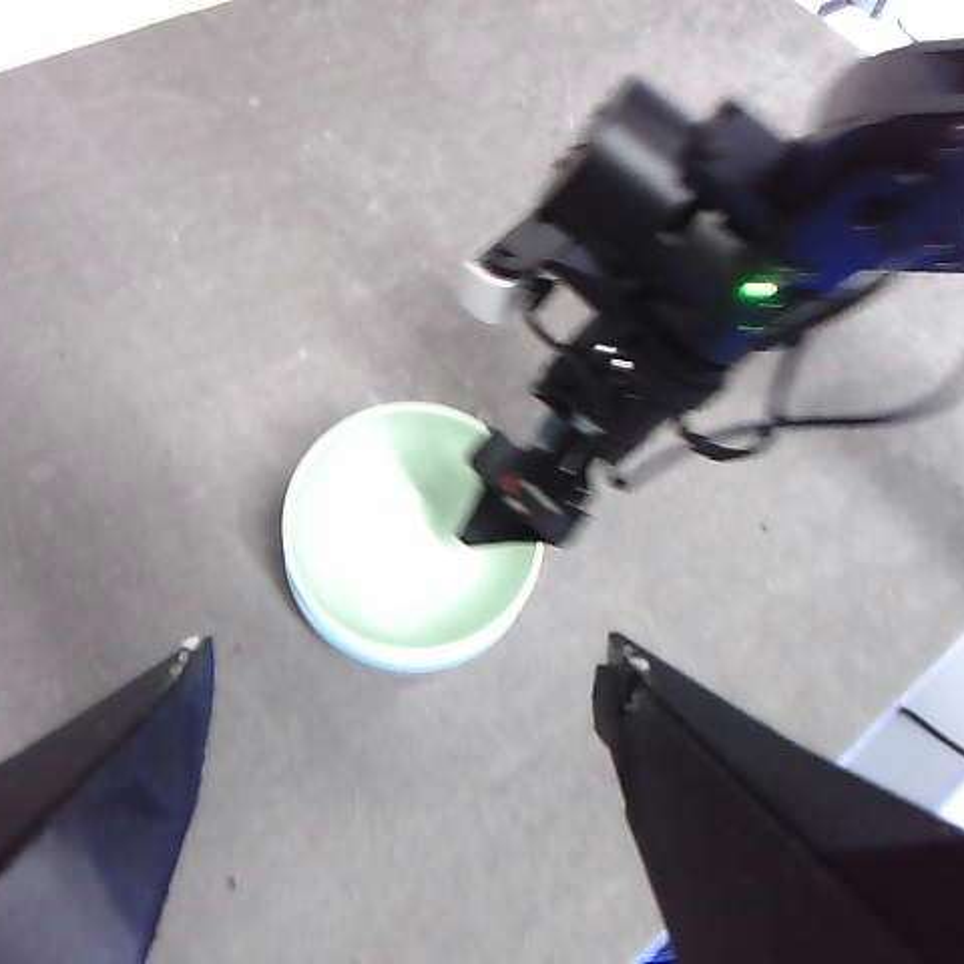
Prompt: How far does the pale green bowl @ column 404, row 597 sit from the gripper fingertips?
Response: approximately 39.6 cm

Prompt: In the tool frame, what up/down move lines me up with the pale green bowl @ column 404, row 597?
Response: down 17.5 cm

